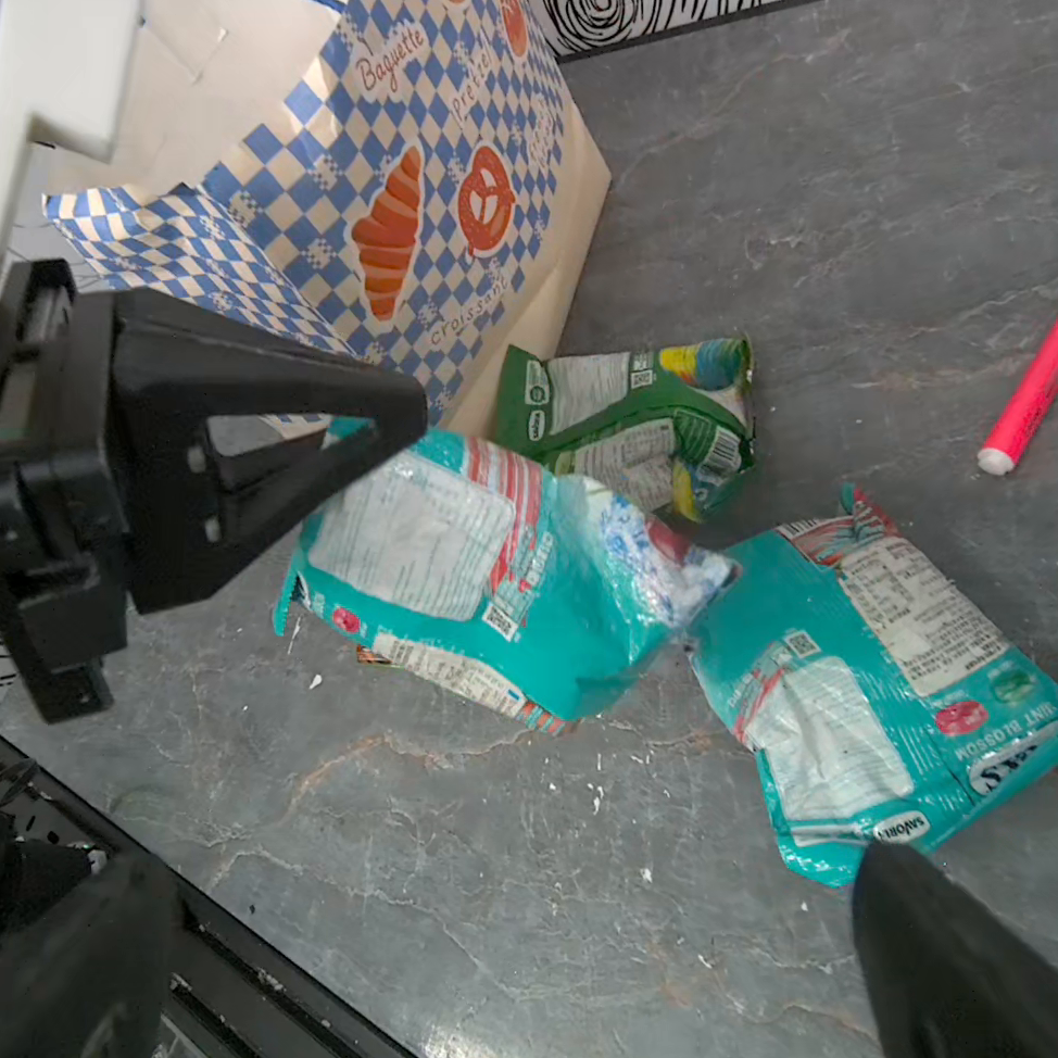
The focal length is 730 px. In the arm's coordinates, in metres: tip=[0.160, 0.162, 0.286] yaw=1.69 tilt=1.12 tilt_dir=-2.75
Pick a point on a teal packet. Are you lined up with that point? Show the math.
Teal packet: at (893, 713)
Going straight down, the gripper lands at: (831, 944)
Offset right in the picture ≈ 0.046 m
Offset up in the picture ≈ 0.074 m
Picture right, in the arm's axes = (cos(yaw), sin(yaw)) = (cos(1.69), sin(1.69)) = (-0.119, 0.993)
Picture up, in the arm's axes = (-sin(yaw), cos(yaw)) = (-0.993, -0.119)
Move = offset right × picture right + offset up × picture up = 0.046 × (-0.119, 0.993) + 0.074 × (-0.993, -0.119) = (-0.079, 0.037) m
Goal = tip + move = (0.160, 0.162) + (-0.079, 0.037) = (0.081, 0.199) m
Distance to move = √((-0.079)² + 0.037²) = 0.087 m
Lined up (within 0.02 m)? 0.087 ≥ 0.02, so no
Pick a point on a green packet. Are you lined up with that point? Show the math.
Green packet: at (639, 419)
Going straight down, the gripper lands at: (831, 944)
Offset right in the picture ≈ -0.036 m
Offset up in the picture ≈ 0.226 m
Picture right, in the arm's axes = (cos(yaw), sin(yaw)) = (cos(1.69), sin(1.69)) = (-0.119, 0.993)
Picture up, in the arm's axes = (-sin(yaw), cos(yaw)) = (-0.993, -0.119)
Move = offset right × picture right + offset up × picture up = -0.036 × (-0.119, 0.993) + 0.226 × (-0.993, -0.119) = (-0.220, -0.063) m
Goal = tip + move = (0.160, 0.162) + (-0.220, -0.063) = (-0.060, 0.099) m
Distance to move = √((-0.220)² + (-0.063)²) = 0.229 m
Lined up (within 0.02 m)? 0.229 ≥ 0.02, so no
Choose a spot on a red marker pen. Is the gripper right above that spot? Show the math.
Red marker pen: at (1052, 365)
Going straight down, the gripper lands at: (831, 944)
Offset right in the picture ≈ 0.155 m
Offset up in the picture ≈ 0.217 m
Picture right, in the arm's axes = (cos(yaw), sin(yaw)) = (cos(1.69), sin(1.69)) = (-0.119, 0.993)
Picture up, in the arm's axes = (-sin(yaw), cos(yaw)) = (-0.993, -0.119)
Move = offset right × picture right + offset up × picture up = 0.155 × (-0.119, 0.993) + 0.217 × (-0.993, -0.119) = (-0.234, 0.128) m
Goal = tip + move = (0.160, 0.162) + (-0.234, 0.128) = (-0.074, 0.290) m
Distance to move = √((-0.234)² + 0.128²) = 0.267 m
Lined up (within 0.02 m)? 0.267 ≥ 0.02, so no
